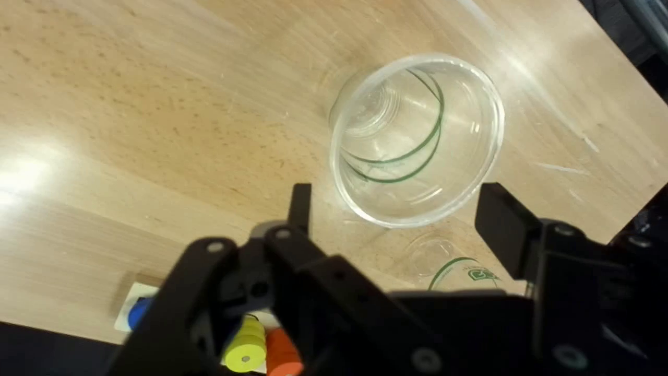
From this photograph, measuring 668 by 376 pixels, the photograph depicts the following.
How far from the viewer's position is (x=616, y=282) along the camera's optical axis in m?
0.11

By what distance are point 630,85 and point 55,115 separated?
0.52 meters

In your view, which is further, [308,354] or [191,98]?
[191,98]

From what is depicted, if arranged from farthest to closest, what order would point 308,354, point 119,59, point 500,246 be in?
1. point 119,59
2. point 500,246
3. point 308,354

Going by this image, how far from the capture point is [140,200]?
319 mm

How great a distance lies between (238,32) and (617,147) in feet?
1.34

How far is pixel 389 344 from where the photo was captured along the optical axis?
0.07m

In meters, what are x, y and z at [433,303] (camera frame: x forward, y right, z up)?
(0.092, 0.024, -0.027)

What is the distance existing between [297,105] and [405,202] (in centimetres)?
14.4

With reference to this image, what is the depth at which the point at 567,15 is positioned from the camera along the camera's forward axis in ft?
1.11

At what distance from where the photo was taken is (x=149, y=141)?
11.87 inches

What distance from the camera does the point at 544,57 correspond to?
35.3 cm

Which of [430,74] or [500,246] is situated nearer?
[500,246]

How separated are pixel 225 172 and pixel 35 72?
5.73 inches

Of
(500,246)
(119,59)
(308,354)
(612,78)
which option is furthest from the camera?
(612,78)

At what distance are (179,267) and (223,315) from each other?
19mm

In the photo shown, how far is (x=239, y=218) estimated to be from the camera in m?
0.35

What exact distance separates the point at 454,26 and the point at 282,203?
214mm

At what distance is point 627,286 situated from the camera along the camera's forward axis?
0.11 meters

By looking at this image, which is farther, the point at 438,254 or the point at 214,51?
the point at 438,254

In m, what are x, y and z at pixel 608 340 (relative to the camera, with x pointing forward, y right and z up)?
(0.077, 0.055, -0.030)

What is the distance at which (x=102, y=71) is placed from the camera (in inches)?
10.81

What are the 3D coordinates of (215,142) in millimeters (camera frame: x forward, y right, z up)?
(315, -98, 38)
